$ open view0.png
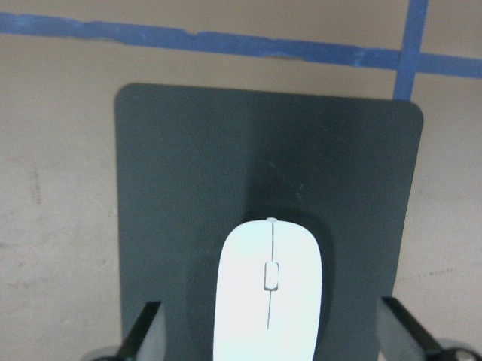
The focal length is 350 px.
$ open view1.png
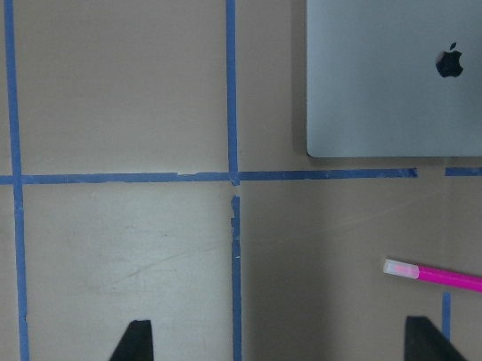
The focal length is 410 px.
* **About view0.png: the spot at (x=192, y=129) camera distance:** 18cm
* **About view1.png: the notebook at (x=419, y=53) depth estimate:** 45cm
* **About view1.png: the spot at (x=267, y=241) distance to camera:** 46cm
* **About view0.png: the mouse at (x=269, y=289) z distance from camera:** 18cm
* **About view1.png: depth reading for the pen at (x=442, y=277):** 46cm
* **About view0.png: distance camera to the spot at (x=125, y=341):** 11cm
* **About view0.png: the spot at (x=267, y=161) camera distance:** 19cm
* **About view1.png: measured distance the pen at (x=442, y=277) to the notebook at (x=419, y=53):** 25cm
